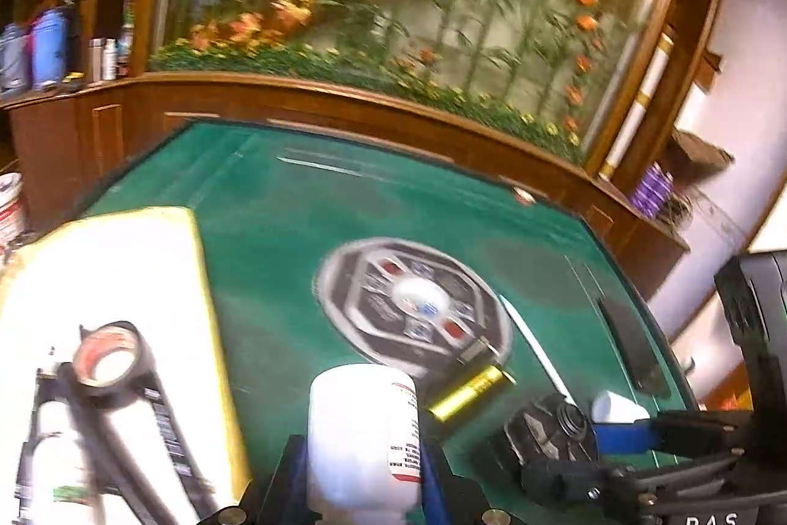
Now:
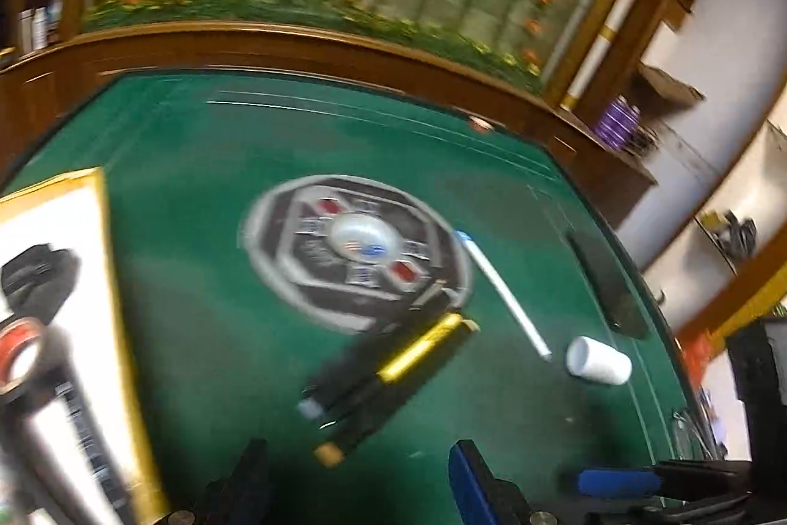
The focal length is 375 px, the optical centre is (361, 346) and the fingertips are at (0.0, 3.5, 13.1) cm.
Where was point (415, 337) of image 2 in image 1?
[461, 384]
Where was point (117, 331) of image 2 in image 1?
[216, 349]
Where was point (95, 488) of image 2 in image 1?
[174, 480]
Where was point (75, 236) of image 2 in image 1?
[168, 263]
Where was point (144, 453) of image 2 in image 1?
[239, 449]
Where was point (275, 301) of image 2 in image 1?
[344, 345]
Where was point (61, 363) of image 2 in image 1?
[149, 372]
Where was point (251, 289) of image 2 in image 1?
[322, 332]
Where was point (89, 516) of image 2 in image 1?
[163, 504]
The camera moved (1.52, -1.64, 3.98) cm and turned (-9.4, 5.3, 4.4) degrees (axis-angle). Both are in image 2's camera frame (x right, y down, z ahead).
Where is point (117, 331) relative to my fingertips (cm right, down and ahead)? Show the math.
In image 1: (216, 349)
Lens distortion: too large to triangulate
Estimated depth: about 15.3 cm
Right of the camera: about -11.8 cm
Down from the camera: about -0.8 cm
From the fingertips = (right, down, depth) - fingertips = (-11.8, -0.8, 15.3) - (0.0, 3.5, 13.1) = (-11.8, -4.3, 2.2) cm
Between the fingers? no
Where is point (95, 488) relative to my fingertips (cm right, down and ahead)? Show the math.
In image 1: (174, 480)
Lens distortion: too large to triangulate
Estimated depth: about 14.5 cm
Right of the camera: about -13.5 cm
Down from the camera: about 7.2 cm
From the fingertips = (right, down, depth) - fingertips = (-13.5, 7.2, 14.5) - (0.0, 3.5, 13.1) = (-13.5, 3.7, 1.4) cm
Between the fingers? no
